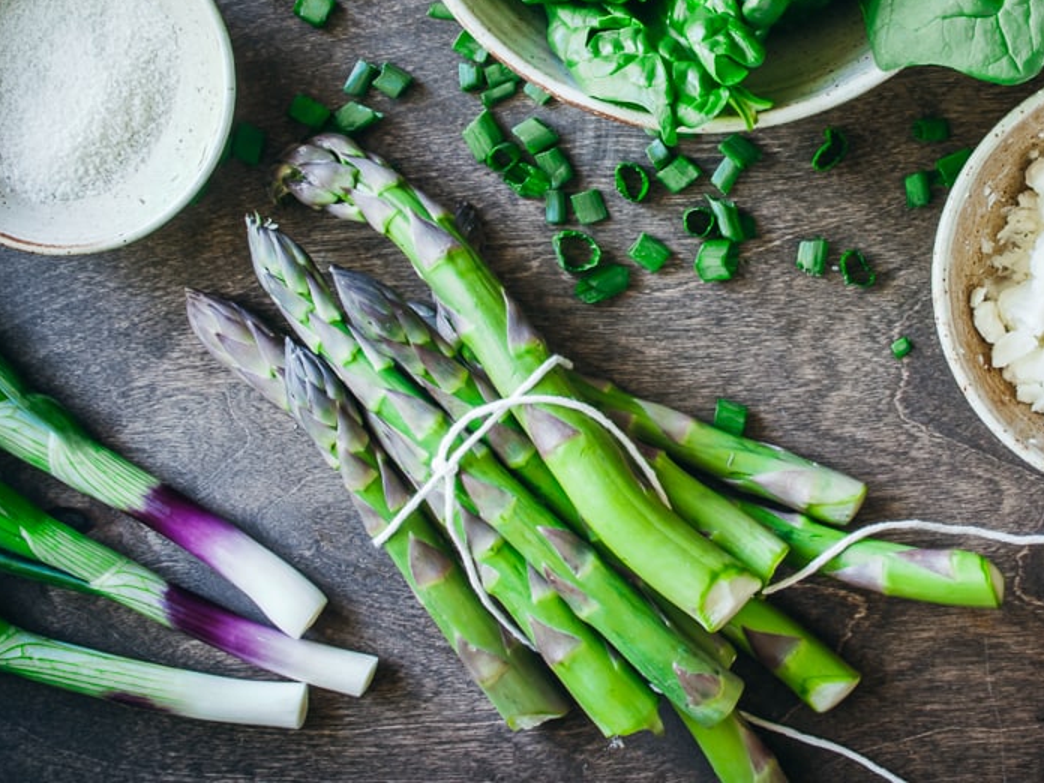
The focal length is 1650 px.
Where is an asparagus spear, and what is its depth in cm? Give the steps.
Position in the image: (510, 368)
Opposite edges: (321, 138), (725, 620)
Size in pixels = √((725 - 321)² + (620 - 138)²) = 629 px
Actual size ≈ 16.0 cm
Distance = focal length · actual size / size in pixels = 1650 · 16.0 / 629 = 42.0 cm
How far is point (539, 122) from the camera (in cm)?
44.1
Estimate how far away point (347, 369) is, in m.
0.43
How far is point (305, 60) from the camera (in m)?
0.44
